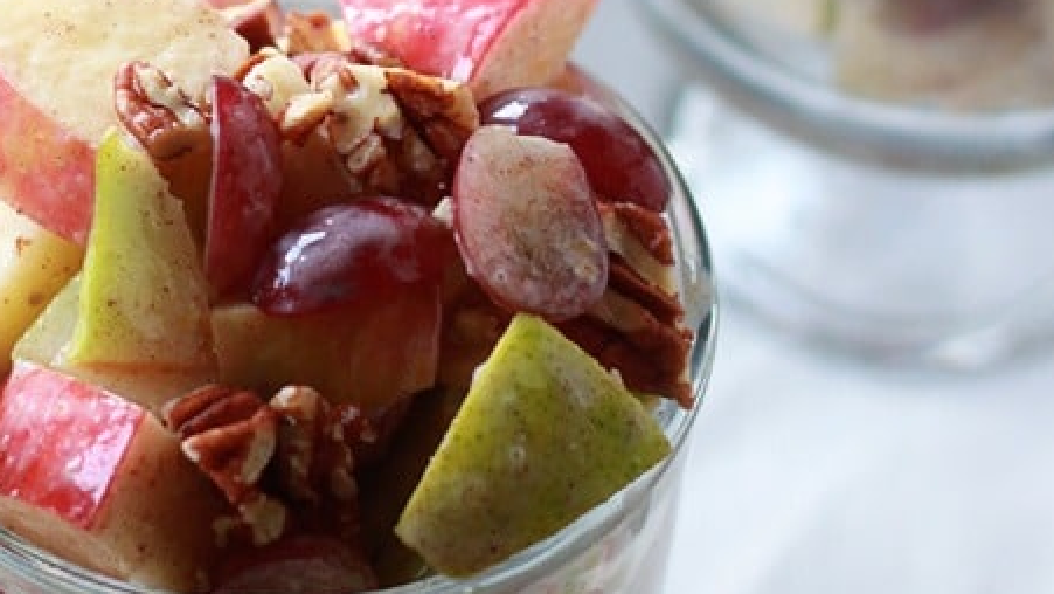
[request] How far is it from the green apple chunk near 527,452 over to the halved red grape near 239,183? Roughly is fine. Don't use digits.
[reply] forty millimetres
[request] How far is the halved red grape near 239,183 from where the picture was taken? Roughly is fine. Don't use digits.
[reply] four hundred twenty-nine millimetres
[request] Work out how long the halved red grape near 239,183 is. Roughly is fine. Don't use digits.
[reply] twenty-two millimetres
